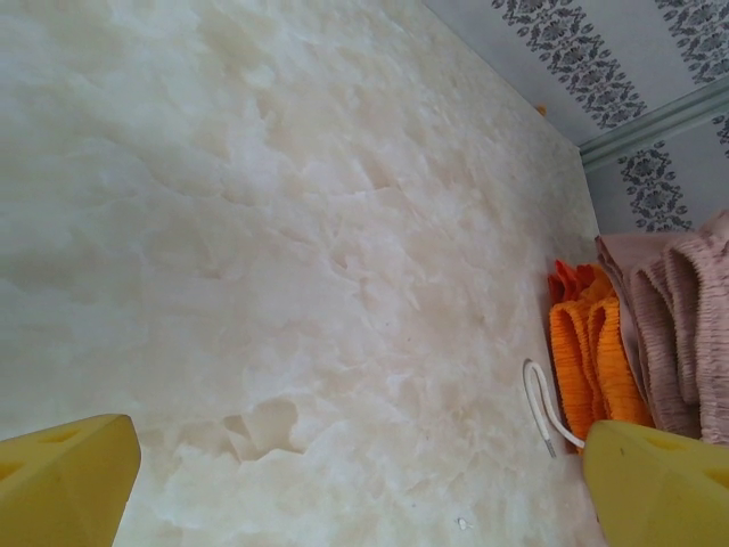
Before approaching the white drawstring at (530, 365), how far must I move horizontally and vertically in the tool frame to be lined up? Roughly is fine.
right: 6 in, down: 7 in
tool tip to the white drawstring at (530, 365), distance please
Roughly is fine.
about 14 in
